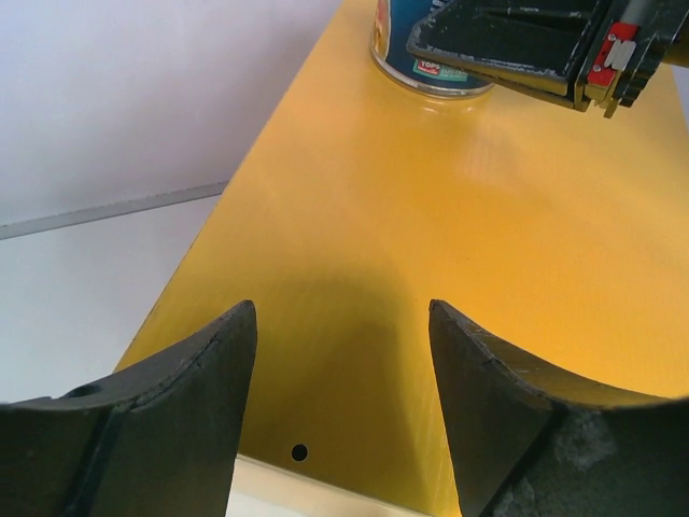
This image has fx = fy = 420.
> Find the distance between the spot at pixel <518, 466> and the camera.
Close to 7.2 cm.
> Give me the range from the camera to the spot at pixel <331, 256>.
Somewhere near 17.5 cm.
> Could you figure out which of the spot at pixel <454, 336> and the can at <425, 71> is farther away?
The can at <425, 71> is the farther one.
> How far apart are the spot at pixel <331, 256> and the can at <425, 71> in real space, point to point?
They're about 12.8 cm apart.
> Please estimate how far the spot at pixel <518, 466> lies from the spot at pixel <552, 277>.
Close to 13.2 cm.
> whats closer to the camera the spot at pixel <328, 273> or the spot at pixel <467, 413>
the spot at pixel <467, 413>
